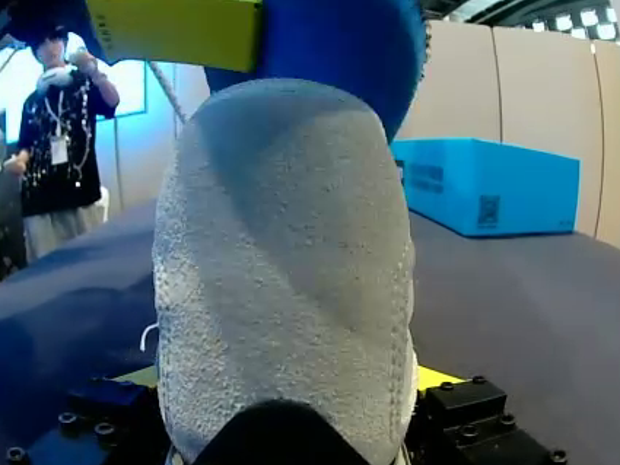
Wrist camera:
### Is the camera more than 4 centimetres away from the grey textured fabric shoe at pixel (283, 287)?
yep

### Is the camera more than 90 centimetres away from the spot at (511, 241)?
nope

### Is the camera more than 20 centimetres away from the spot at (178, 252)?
nope

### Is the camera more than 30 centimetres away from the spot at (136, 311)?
nope

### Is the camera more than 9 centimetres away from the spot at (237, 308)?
nope

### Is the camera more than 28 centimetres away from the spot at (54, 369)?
nope

